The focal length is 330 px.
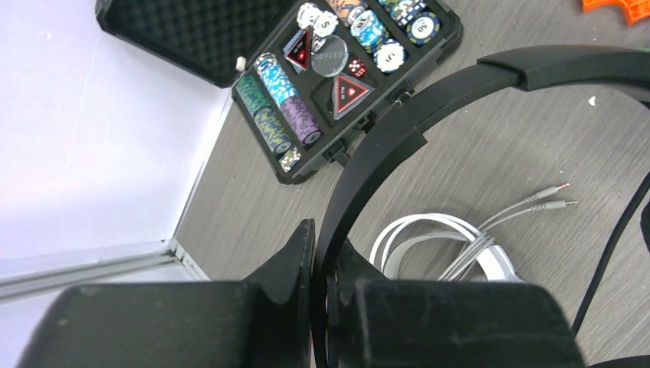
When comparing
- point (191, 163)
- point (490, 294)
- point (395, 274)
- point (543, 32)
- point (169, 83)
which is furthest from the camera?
point (191, 163)

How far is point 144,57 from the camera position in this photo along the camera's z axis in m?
0.518

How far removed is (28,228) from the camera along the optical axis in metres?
0.530

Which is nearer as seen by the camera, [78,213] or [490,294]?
[490,294]

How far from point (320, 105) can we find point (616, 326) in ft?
1.469

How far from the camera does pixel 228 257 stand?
66.1 cm

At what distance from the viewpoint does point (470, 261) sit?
37.1 cm

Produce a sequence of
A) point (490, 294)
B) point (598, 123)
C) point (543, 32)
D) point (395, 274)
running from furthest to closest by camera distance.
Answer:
1. point (395, 274)
2. point (543, 32)
3. point (598, 123)
4. point (490, 294)

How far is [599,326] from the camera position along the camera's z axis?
0.363 metres

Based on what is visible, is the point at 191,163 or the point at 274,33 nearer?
the point at 274,33

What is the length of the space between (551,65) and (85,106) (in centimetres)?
59.7

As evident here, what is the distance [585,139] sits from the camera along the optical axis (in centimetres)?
36.9

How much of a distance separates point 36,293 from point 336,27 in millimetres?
667

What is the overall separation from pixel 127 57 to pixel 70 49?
0.072m

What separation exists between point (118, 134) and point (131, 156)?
51 millimetres

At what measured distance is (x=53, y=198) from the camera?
53.3 centimetres

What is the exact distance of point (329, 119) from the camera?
49.2 cm

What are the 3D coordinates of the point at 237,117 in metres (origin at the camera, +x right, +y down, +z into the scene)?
(-0.171, -0.134, 0.648)

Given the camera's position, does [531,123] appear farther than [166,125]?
No

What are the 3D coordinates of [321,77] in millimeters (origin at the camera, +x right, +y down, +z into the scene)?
(-5, -159, 486)

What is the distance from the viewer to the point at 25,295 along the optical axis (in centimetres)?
55.4

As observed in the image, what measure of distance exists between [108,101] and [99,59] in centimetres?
6.6

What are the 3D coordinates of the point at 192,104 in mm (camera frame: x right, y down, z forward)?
(-251, -155, 628)
